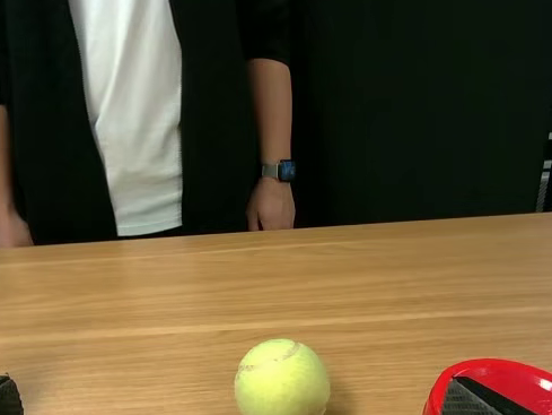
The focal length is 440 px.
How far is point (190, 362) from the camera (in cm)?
38.8
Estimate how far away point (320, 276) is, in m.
0.506
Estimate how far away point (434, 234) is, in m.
0.575
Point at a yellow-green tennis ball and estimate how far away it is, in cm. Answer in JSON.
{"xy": [281, 387], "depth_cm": 27.5}
